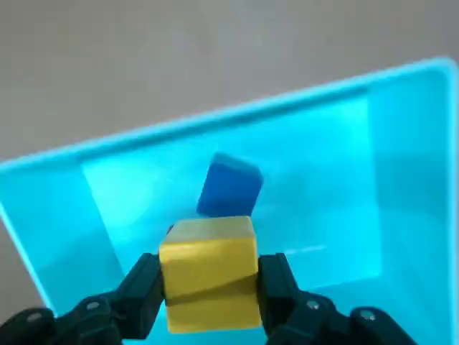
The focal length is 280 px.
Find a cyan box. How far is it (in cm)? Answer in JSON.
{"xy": [402, 164], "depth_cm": 24.1}
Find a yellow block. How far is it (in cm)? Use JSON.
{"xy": [210, 280], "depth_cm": 12.6}
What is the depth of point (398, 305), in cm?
28.2
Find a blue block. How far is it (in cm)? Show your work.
Position in the image: (229, 184)
Edge pixels: (204, 182), (256, 199)
Apparent size = sqrt((256 - 204)**2 + (199 - 182)**2) = 55 px
True size ~ 4.8 cm
Distance from the camera = focal length * true size / apparent size = 280 * 4.8 / 55 = 24.4 cm
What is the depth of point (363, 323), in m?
0.09
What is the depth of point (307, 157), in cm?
28.5
